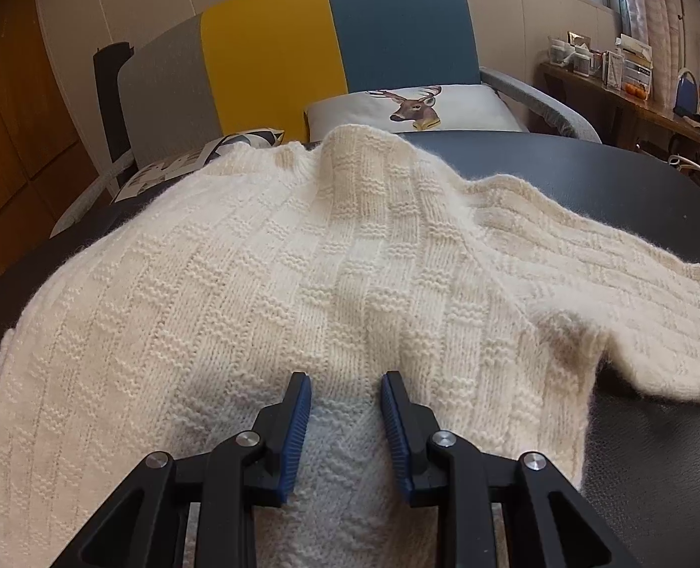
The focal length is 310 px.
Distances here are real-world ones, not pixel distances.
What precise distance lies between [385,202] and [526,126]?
63.2 cm

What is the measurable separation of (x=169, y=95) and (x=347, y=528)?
107.9cm

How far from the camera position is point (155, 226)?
14.6cm

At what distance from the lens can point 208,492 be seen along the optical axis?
0.169ft

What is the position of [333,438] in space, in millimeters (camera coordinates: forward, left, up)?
(100, 6, -55)

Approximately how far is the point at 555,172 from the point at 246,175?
0.277 metres

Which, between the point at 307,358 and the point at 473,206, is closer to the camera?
the point at 307,358

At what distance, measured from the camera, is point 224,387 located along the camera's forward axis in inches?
4.38

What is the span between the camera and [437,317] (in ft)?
0.405

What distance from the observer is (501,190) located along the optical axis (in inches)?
6.82

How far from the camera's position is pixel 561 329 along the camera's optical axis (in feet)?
0.359

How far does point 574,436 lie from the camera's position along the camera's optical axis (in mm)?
90

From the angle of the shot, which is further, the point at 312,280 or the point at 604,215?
the point at 604,215

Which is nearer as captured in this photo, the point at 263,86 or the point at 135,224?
the point at 135,224

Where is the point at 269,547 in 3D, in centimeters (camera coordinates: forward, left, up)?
(7.3, 2.7, -8.8)

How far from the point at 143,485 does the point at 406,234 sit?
6.04 inches

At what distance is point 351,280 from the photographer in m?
0.142

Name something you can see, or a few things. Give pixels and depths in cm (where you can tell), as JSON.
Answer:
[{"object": "cluttered wooden desk", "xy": [604, 90]}, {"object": "deer-print cushion", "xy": [413, 105], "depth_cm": 57.9}, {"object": "black table", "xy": [641, 190]}, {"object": "patterned cushion", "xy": [193, 161], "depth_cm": 64.2}, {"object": "cream knitted sweater", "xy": [272, 270], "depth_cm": 14.5}]
